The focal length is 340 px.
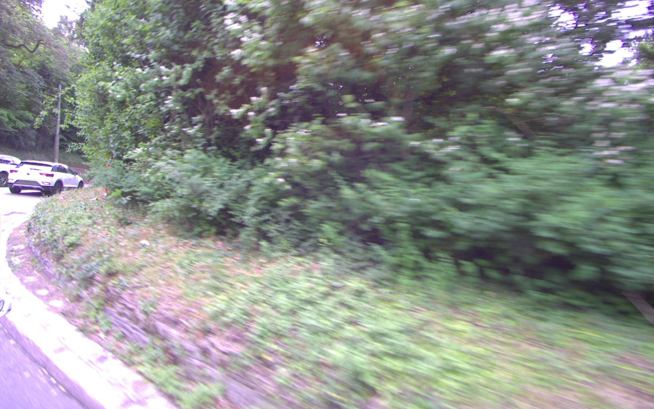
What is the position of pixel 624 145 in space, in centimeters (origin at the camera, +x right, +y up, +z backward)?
(247, 55, -280)

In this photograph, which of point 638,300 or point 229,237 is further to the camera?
point 229,237

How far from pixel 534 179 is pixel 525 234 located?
396mm

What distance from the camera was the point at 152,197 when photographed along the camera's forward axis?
220 inches

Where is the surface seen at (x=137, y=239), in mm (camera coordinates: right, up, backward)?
(-2473, -324, -4354)

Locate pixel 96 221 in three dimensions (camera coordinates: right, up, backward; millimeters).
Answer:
(-3624, -116, -5259)

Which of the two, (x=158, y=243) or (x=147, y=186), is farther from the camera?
(x=147, y=186)

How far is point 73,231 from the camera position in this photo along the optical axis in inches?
195

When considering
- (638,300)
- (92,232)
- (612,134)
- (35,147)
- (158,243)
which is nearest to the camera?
(638,300)

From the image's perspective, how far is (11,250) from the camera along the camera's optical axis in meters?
5.67

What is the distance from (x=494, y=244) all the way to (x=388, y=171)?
1143 mm

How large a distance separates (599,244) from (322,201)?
8.48 ft

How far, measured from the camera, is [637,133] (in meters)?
2.80

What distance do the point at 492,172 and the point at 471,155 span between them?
235 millimetres

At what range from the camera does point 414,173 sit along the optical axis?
3191 millimetres

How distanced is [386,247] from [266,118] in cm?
224

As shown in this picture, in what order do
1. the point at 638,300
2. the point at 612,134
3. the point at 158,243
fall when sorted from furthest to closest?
the point at 158,243, the point at 612,134, the point at 638,300

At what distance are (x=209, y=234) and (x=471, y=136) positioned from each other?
329 centimetres

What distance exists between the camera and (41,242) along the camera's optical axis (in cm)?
517

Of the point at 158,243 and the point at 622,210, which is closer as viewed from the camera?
the point at 622,210

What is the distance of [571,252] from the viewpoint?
2.40m

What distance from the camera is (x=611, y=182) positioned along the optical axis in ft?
8.40

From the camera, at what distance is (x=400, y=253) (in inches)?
132
